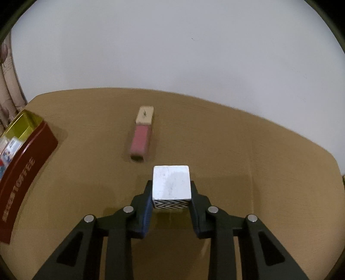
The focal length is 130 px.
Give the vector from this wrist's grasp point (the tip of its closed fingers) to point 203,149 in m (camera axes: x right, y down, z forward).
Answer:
(0.037, -0.034, 0.022)

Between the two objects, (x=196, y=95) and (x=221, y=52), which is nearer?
(x=221, y=52)

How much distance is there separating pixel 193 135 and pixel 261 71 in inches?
7.22

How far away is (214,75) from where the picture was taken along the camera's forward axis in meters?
0.209

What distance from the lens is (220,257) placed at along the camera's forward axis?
0.040m

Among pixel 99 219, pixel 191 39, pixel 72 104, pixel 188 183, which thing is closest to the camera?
pixel 99 219

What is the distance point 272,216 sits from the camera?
9.5 centimetres

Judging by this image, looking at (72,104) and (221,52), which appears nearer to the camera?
(221,52)

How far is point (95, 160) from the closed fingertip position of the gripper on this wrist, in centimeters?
8.9

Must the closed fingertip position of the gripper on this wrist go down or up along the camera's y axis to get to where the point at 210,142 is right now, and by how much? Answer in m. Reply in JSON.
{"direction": "up", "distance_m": 0.043}

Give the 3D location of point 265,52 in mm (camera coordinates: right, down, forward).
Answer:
(164, -165, 140)

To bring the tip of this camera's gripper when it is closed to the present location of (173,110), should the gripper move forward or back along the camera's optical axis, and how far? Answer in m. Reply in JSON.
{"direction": "forward", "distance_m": 0.068}

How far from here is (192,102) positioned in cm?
21.4

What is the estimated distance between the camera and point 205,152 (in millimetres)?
149

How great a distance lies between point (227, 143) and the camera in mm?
158

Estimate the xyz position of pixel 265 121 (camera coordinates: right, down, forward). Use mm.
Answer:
(175, -48, 198)

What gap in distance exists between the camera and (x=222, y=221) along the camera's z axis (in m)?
0.064

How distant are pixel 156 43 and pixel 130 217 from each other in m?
0.257

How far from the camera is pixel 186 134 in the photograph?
0.166m

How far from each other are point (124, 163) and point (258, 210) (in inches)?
5.87

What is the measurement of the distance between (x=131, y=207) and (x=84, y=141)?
12.7 centimetres

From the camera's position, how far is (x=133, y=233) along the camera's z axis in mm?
62

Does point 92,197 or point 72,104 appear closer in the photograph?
point 92,197

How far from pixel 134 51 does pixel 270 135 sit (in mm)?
291

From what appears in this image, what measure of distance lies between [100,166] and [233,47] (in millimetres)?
263

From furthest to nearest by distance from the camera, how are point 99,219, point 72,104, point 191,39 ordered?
point 72,104
point 191,39
point 99,219

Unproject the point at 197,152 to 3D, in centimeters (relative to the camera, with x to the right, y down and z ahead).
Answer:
(3.0, 0.6, 14.8)
